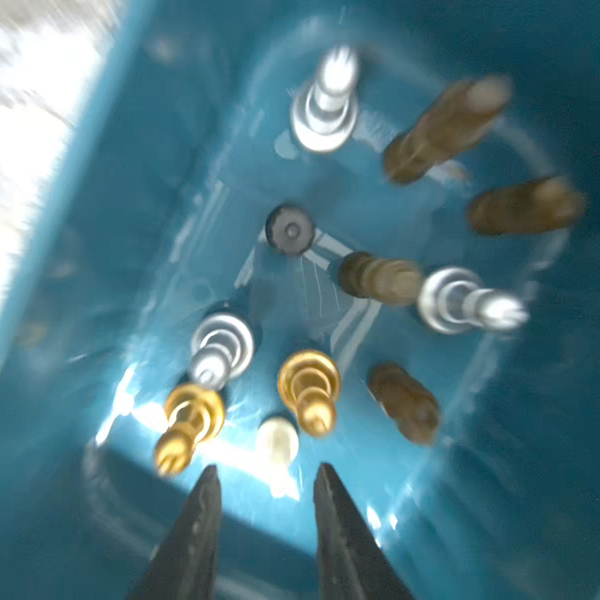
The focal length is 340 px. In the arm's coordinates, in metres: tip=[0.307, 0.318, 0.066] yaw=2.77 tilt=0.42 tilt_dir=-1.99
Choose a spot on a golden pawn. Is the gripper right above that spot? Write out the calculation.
Golden pawn: pixel (310, 382)
Going straight down, the gripper lands at: (271, 411)
Offset right in the picture: about 0.015 m
Offset up in the picture: about 0.018 m
Picture right, in the arm's axes = (cos(yaw), sin(yaw)) = (cos(2.77), sin(2.77)) = (-0.932, 0.363)
Picture up, in the arm's axes = (-sin(yaw), cos(yaw)) = (-0.363, -0.932)
Move = offset right * picture right + offset up * picture up = 0.015 * (-0.932, 0.363) + 0.018 * (-0.363, -0.932) = (-0.021, -0.011) m
New position = tip + move = (0.307, 0.318) + (-0.021, -0.011) = (0.286, 0.307) m
Length of the move = sqrt((-0.021)^2 + (-0.011)^2) = 0.024 m
Lined up (within 0.02 m)? 0.024 >= 0.02, so no
